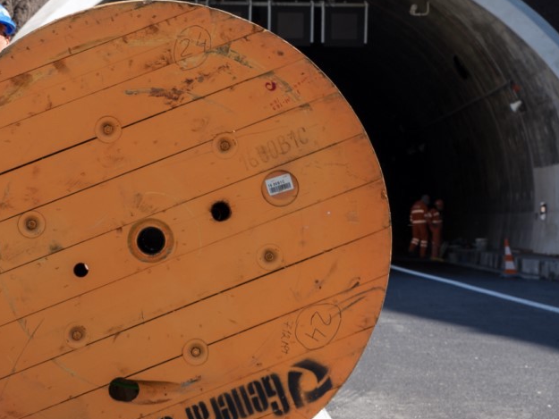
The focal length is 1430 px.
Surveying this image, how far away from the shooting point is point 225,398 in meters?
5.32

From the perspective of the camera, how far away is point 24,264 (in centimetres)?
530

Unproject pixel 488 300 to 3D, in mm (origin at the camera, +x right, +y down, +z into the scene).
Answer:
(2324, 1011, 15950)

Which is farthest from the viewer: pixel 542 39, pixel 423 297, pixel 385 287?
pixel 542 39

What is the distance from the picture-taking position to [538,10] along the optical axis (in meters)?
23.1

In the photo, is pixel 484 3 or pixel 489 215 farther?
pixel 489 215

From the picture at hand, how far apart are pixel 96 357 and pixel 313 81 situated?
1.30m

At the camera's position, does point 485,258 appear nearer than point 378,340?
No

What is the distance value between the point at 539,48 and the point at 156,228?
1617cm

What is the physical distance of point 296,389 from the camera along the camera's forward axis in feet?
17.5

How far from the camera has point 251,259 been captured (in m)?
5.37

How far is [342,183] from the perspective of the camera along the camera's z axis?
5.40 m

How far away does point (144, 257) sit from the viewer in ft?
17.5

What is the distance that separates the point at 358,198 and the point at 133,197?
2.75ft

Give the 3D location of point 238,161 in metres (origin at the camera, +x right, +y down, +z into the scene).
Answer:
(-0.15, -0.18, 5.39)

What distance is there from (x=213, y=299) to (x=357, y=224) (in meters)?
0.61

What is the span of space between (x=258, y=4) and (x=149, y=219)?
1856 centimetres

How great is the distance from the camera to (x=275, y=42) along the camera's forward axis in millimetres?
5376

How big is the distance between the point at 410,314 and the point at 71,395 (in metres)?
8.75

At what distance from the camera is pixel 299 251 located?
5.38 meters

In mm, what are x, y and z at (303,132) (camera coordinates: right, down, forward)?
(91, -290, 5395)

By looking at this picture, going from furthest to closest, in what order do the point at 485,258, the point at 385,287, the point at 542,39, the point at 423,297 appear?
the point at 485,258 > the point at 542,39 > the point at 423,297 > the point at 385,287

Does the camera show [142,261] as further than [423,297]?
No
